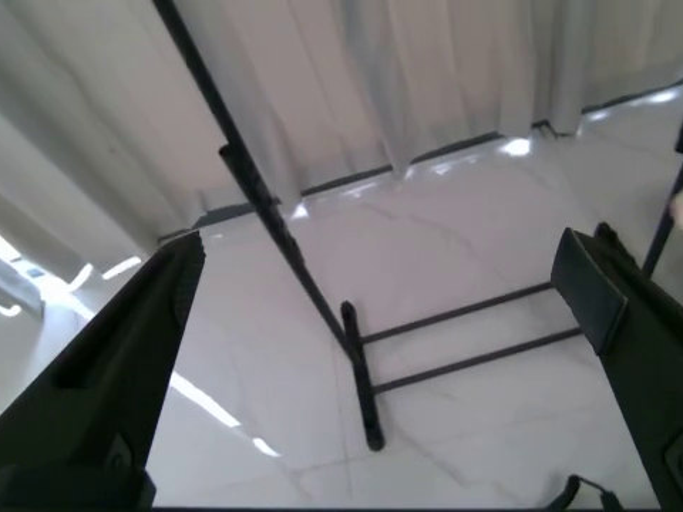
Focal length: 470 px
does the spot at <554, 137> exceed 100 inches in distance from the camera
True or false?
False
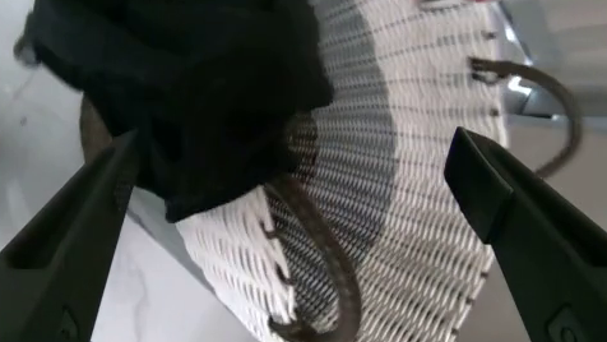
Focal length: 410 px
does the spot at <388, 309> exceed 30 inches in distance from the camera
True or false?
False
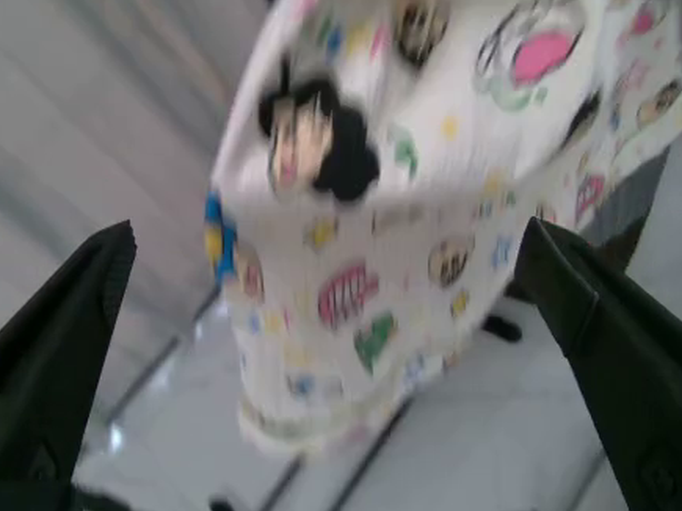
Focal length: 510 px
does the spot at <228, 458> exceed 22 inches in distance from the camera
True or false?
True
